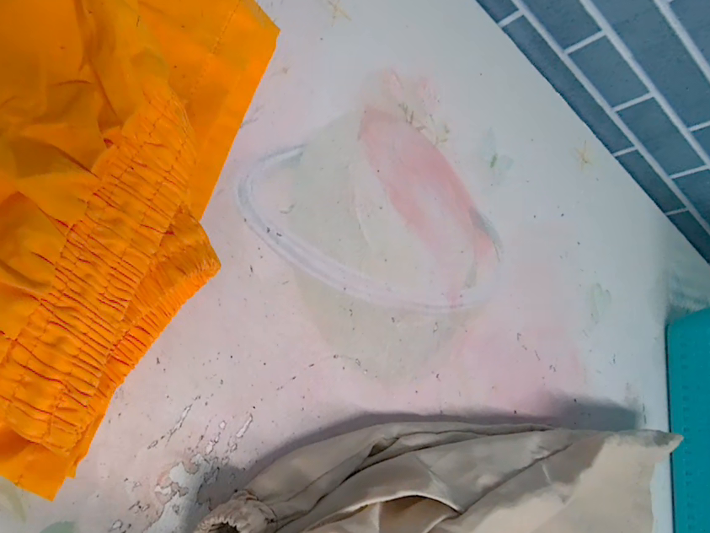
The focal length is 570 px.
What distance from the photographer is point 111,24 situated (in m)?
0.27

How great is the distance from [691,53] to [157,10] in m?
0.50

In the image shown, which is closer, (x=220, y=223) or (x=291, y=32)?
(x=220, y=223)

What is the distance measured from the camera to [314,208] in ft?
1.38

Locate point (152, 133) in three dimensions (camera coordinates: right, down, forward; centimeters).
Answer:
(-10.5, -6.3, 28.5)

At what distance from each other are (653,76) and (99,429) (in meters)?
0.60

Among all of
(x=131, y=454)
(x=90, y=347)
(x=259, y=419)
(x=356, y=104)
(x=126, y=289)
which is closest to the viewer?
(x=90, y=347)

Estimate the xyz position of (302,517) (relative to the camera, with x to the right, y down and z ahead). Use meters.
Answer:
(-0.033, 0.144, 0.335)

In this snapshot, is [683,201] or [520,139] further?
[683,201]

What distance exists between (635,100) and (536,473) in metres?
0.39

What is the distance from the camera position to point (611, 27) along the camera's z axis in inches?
24.38

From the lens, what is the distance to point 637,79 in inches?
26.13

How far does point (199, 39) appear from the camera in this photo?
1.164ft

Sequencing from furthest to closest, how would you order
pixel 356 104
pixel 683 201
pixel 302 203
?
pixel 683 201 → pixel 356 104 → pixel 302 203

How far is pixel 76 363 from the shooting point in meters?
0.23

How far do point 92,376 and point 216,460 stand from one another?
12.0cm

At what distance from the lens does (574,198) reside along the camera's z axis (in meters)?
0.69

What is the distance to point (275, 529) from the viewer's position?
0.32m

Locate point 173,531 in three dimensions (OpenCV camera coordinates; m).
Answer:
(-0.105, 0.144, 0.300)

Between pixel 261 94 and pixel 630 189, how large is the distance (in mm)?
523

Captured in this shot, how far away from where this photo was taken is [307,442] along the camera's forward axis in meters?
0.38

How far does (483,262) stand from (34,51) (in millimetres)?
409

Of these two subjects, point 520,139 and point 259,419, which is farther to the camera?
point 520,139
